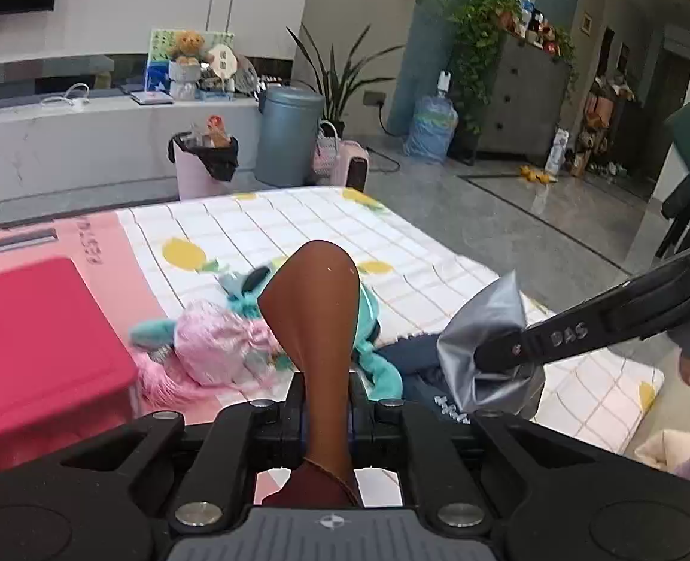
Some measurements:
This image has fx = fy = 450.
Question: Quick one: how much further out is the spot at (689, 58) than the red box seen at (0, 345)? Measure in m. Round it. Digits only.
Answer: 3.5

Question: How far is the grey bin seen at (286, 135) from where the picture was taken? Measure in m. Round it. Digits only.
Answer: 1.7

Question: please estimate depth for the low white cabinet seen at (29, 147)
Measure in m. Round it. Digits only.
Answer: 1.2

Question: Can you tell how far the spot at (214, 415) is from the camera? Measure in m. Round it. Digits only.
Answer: 0.3

